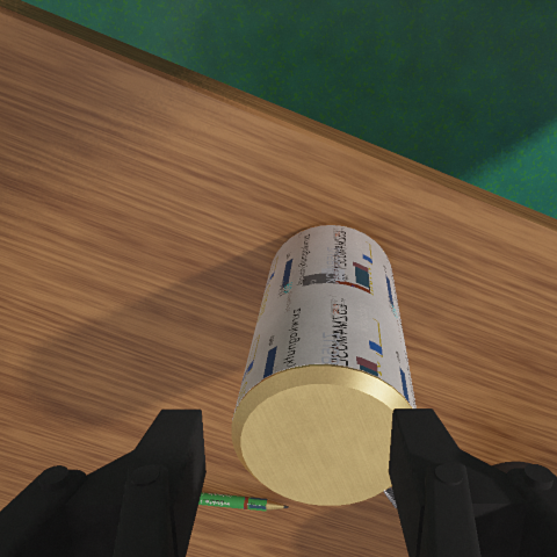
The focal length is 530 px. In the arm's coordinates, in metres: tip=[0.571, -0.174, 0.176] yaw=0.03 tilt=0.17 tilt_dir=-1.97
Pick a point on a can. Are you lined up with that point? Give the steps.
Can: pixel (324, 371)
Going straight down, the gripper lands at: (322, 183)
Gap right in the picture ≈ 0.004 m
Gap up in the picture ≈ -0.022 m
Picture right, in the arm's axes = (cos(yaw), sin(yaw)) = (cos(0.03), sin(0.03)) = (1.000, 0.030)
Picture up, in the arm's axes = (-sin(yaw), cos(yaw)) = (-0.030, 1.000)
Move = gap right × picture right + gap up × picture up = 0.004 × (1.000, 0.030) + (-0.022) × (-0.030, 1.000) = (0.005, -0.022) m
Target = tip + move = (0.571, -0.174) + (0.005, -0.022) = (0.576, -0.196) m
Distance to move = √(0.005² + (-0.022)²) = 0.023 m
Lined up (within 0.02 m)? 0.023 ≥ 0.02, so no
